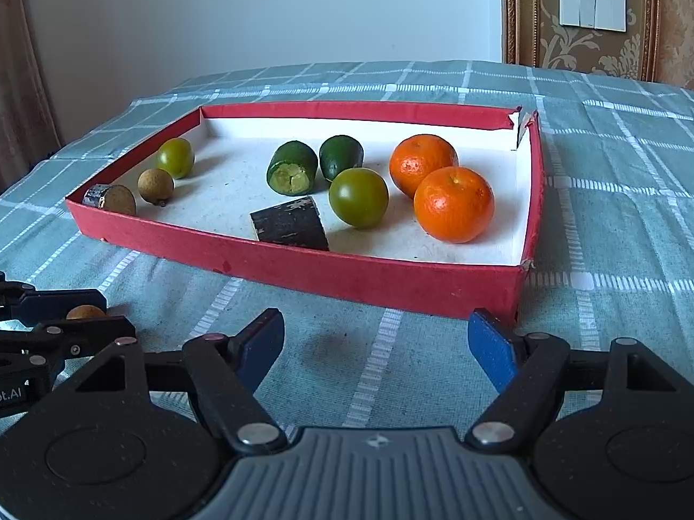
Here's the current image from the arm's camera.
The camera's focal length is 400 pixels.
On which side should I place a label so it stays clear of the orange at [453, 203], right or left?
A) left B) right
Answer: A)
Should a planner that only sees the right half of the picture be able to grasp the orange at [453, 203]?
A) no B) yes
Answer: B)
